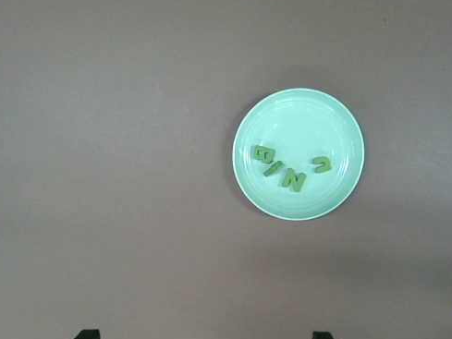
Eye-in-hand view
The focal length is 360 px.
Width of the green plate please. 19.9cm
